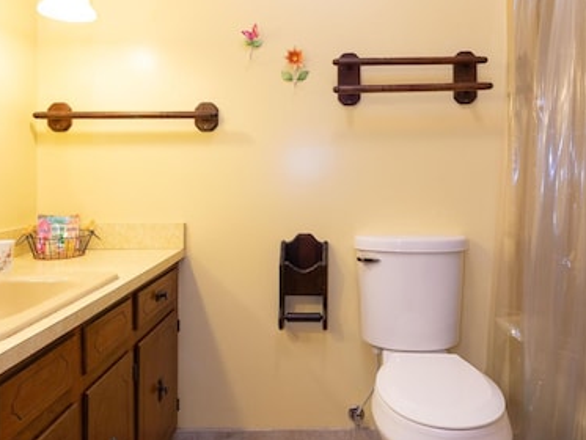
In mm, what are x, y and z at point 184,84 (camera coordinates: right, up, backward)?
(-435, 559, -1655)

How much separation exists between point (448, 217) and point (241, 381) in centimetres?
109

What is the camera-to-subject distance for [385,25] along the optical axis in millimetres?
1581

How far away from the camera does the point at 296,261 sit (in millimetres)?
1665

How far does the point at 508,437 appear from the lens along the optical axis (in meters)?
1.08

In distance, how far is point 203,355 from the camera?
1.75 meters

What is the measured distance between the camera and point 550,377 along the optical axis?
4.16 feet

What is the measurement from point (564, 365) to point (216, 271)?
1.27m

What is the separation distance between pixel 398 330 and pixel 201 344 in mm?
803

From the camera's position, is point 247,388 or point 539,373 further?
point 247,388

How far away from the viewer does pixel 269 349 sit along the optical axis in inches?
68.1

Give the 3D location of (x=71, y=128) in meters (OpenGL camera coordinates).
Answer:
(-0.90, 0.38, -1.71)

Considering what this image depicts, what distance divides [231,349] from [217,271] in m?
0.33

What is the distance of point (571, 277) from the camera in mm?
1200

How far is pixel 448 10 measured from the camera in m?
1.55

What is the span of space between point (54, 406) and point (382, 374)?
0.87 meters

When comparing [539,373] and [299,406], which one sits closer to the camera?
[539,373]

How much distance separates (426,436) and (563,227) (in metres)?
0.74

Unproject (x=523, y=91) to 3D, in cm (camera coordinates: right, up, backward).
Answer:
(85, 47, -141)

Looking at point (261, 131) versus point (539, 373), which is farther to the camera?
point (261, 131)

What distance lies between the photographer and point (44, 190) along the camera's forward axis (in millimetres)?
1743
